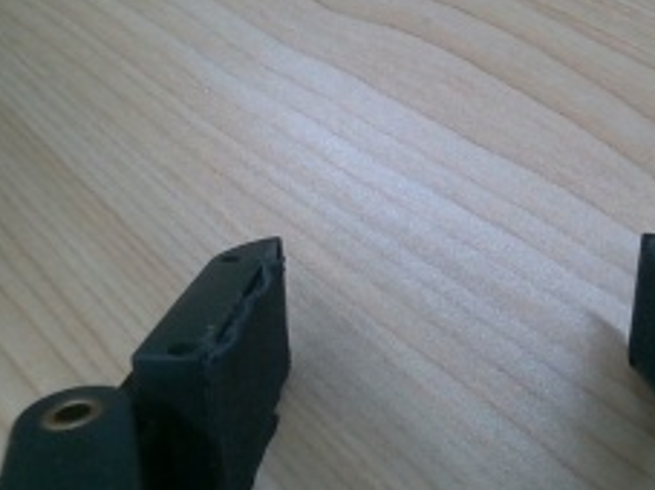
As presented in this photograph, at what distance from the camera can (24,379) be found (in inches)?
4.57

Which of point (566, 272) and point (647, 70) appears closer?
point (566, 272)

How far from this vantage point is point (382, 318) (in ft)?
0.371

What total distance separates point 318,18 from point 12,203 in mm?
79

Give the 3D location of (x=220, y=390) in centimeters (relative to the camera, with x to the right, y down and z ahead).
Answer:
(-1.1, 1.5, 6.7)

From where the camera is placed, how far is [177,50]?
153 millimetres

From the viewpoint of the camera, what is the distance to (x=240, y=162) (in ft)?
0.440

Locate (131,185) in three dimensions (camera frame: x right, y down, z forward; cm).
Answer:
(-3.9, -1.2, 13.4)

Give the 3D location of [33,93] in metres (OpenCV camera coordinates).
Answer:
(-0.066, -0.034, 0.150)

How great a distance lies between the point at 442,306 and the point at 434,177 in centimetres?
2.9

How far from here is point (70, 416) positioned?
0.065m

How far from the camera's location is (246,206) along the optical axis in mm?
128

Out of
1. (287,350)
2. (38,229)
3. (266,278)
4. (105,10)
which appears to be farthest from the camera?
(105,10)

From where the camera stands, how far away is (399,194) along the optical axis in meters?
0.125

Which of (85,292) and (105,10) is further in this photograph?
(105,10)

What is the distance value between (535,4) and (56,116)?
11.5cm

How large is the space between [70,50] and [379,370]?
10.8 cm

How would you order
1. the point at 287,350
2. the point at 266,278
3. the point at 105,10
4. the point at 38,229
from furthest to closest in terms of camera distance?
1. the point at 105,10
2. the point at 38,229
3. the point at 287,350
4. the point at 266,278

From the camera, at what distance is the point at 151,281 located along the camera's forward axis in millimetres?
123

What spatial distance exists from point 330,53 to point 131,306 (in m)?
0.072

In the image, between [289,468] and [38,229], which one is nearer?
[289,468]

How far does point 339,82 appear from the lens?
0.142 metres
